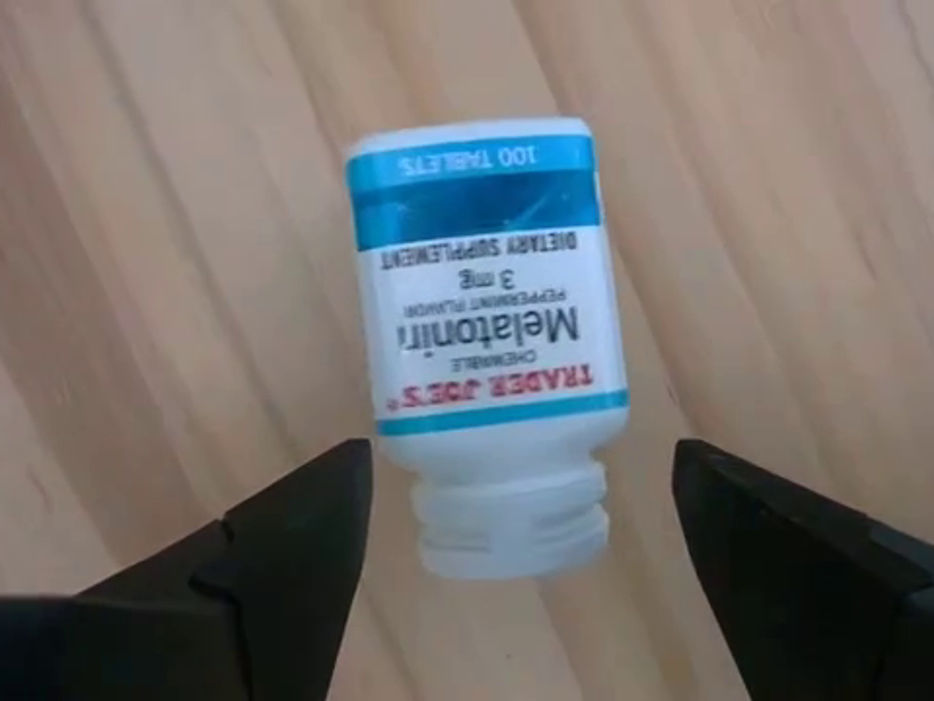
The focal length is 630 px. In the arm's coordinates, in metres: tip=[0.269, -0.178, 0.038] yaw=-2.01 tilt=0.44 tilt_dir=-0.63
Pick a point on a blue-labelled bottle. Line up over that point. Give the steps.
Blue-labelled bottle: at (489, 341)
Going straight down, the gripper lands at: (530, 461)
Gap right in the picture ~ -0.008 m
Gap up in the picture ~ 0.019 m
Picture right, in the arm's axes = (cos(yaw), sin(yaw)) = (cos(-2.01), sin(-2.01)) = (-0.425, -0.905)
Picture up, in the arm's axes = (-sin(yaw), cos(yaw)) = (0.905, -0.425)
Move = gap right * picture right + gap up * picture up = -0.008 * (-0.425, -0.905) + 0.019 * (0.905, -0.425) = (0.021, -0.001) m
Goal = tip + move = (0.269, -0.178) + (0.021, -0.001) = (0.290, -0.179) m
Length of the move = sqrt(0.021**2 + (-0.001)**2) = 0.021 m
Lined up to begin with (within 0.02 m)? 0.021 >= 0.02, so no
